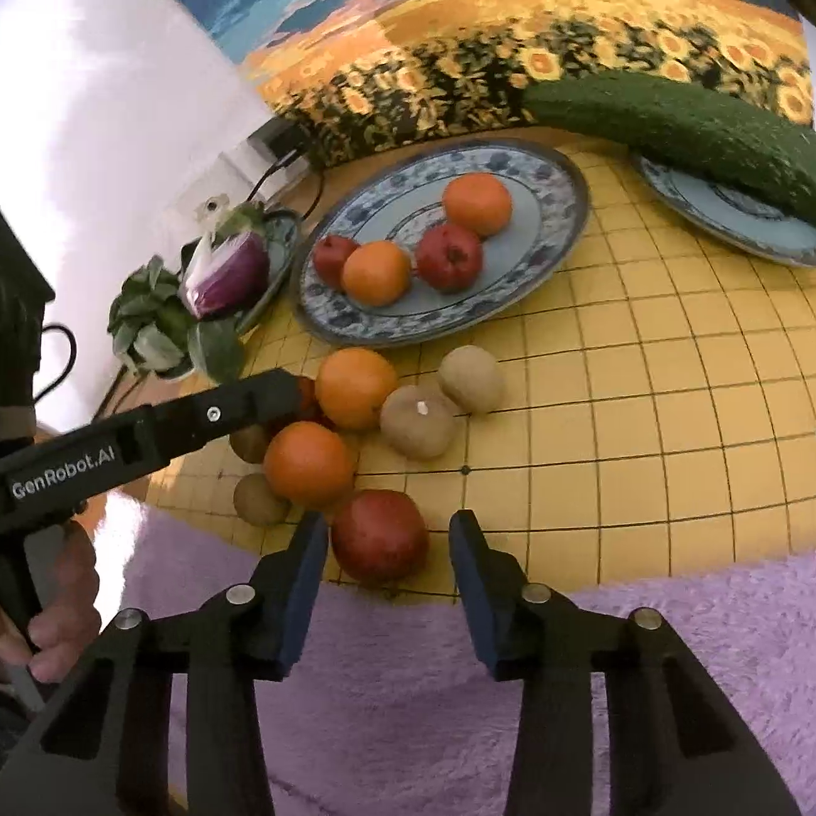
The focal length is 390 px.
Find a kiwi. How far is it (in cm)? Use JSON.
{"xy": [417, 417], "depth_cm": 13.1}
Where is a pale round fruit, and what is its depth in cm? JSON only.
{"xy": [469, 372], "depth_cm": 13.1}
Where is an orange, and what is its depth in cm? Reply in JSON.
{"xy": [476, 199], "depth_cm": 15.2}
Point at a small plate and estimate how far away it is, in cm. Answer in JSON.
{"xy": [396, 205], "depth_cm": 23.3}
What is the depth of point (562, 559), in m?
0.11
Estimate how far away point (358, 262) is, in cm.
17.3
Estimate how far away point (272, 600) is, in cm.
7.7
